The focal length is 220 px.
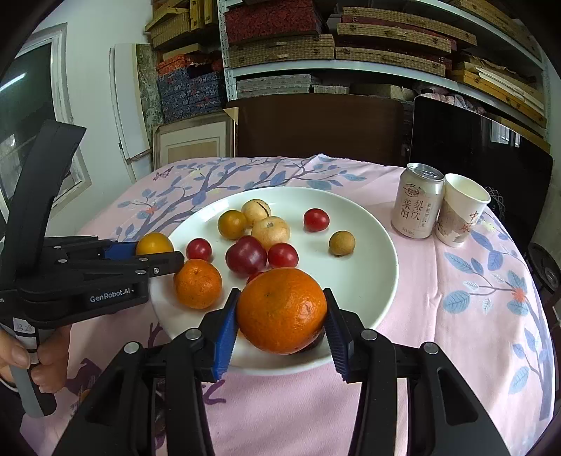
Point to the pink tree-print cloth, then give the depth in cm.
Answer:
(456, 333), 14.1 cm

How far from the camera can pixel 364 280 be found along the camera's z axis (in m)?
0.20

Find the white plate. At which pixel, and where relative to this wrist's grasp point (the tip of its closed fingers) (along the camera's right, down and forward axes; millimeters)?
(368, 281), offset (82, 4, 65)

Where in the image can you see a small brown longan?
(342, 243)

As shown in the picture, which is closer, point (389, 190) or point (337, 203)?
point (337, 203)

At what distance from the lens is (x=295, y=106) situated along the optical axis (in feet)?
2.90

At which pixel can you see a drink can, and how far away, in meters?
(417, 202), 0.221 meters

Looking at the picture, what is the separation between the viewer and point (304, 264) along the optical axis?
0.23 meters

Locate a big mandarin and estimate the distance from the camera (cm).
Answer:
[281,310], 9.1 cm

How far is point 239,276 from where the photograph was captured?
0.22m

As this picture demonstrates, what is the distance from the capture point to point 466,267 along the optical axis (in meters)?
0.20

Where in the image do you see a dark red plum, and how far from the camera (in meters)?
[246,255], 0.199 meters

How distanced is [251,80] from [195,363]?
121.5cm

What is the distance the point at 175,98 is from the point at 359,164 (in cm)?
133.1

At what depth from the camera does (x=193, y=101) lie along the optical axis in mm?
1073

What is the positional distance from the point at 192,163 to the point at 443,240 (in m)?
0.58

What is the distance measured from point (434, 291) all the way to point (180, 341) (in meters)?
0.23

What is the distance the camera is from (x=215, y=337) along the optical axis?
0.243 feet

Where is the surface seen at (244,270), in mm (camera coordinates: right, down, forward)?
(-35, 30, 201)

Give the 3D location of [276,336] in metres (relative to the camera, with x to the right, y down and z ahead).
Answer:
(-0.002, 0.042, 0.088)

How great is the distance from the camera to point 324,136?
92.3 cm

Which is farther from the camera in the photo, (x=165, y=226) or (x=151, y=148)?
(x=151, y=148)

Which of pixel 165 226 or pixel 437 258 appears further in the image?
pixel 165 226
